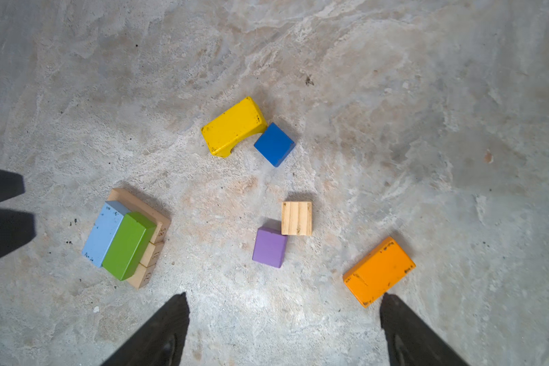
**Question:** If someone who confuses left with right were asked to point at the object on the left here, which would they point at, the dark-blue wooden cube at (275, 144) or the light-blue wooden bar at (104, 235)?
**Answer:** The dark-blue wooden cube.

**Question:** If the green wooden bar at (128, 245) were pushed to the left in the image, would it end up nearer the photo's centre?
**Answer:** No.

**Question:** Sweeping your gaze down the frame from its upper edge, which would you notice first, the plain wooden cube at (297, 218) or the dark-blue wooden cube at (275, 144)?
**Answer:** The dark-blue wooden cube.

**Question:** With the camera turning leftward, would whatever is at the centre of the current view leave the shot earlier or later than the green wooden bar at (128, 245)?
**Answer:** Earlier.

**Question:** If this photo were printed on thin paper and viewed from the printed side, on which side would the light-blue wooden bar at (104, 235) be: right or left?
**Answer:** Left.

